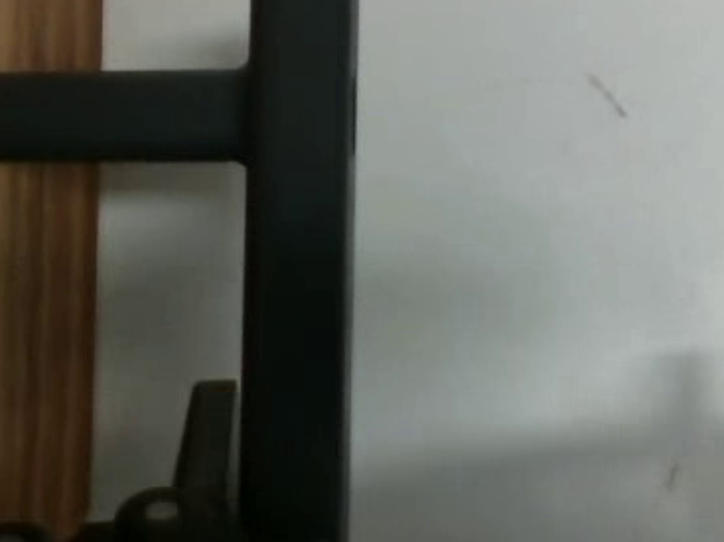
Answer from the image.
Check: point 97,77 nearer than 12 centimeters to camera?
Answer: no
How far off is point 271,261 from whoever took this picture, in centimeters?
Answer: Approximately 16.2 centimeters.
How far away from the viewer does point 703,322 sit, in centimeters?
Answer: It's about 22.1 centimeters away.
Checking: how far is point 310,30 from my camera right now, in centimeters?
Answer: Somewhere near 16.6 centimeters.
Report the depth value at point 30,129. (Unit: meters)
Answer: Roughly 0.180 meters from the viewpoint.
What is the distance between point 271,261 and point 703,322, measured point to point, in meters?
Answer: I'd say 0.095 meters.
